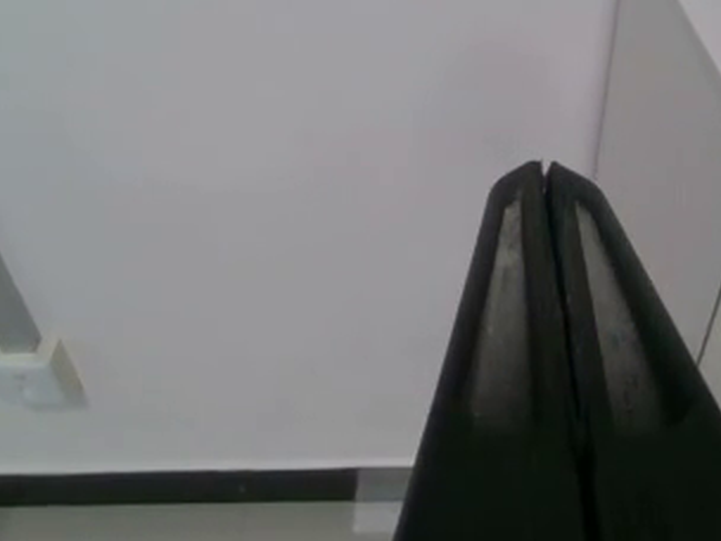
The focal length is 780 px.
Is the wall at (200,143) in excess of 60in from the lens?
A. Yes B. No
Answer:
B.
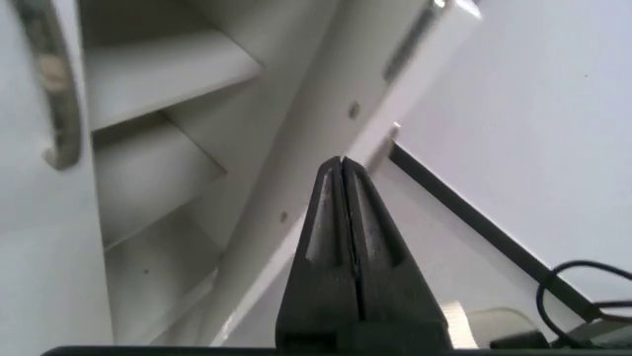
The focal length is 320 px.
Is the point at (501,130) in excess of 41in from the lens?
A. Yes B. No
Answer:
A.
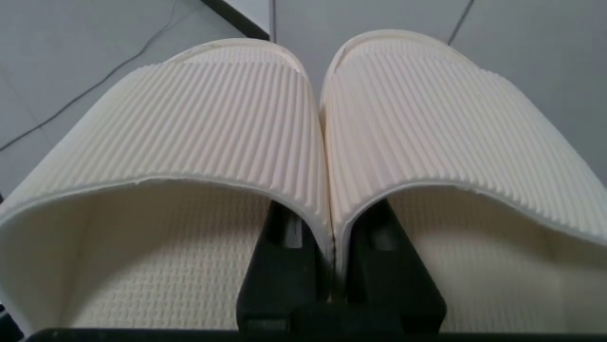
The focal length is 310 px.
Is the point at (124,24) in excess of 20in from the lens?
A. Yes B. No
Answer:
A.
